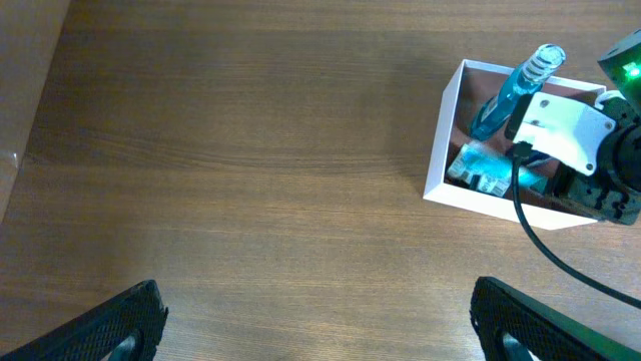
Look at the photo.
> How far is it, along the gripper's heading, from the fingertips to the blue bottle?
a) 13.1 inches
b) 24.7 inches
c) 46.4 inches
a
> the move, not forward, that aims the claw at the blue bottle?
a) right 9.7 inches / up 0.4 inches
b) left 9.7 inches / up 0.4 inches
a
